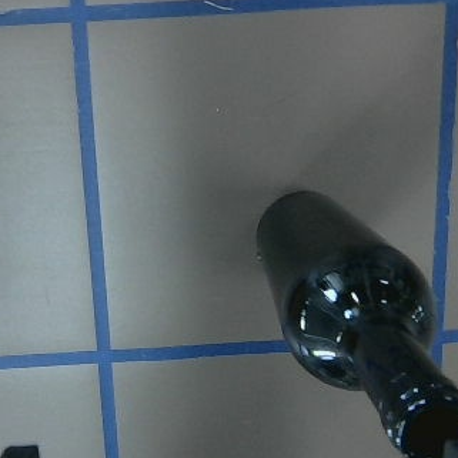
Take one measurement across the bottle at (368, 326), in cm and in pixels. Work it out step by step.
Physical size ≈ 6.8 cm
Endpoints: (321, 380), (418, 270)
Size in the image = √((418 - 321)² + (380 - 270)²) = 147 px
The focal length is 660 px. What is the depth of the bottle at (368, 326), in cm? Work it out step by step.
Distance from the camera = focal length × physical size / size in the image = 660 × 6.8 / 147 = 30.5 cm
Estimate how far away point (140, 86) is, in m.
0.44
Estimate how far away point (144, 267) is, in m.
0.47
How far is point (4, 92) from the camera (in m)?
0.44
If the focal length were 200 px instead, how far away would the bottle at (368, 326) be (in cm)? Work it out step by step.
Distance from the camera = focal length × physical size / size in the image = 200 × 6.8 / 147 = 9.3 cm
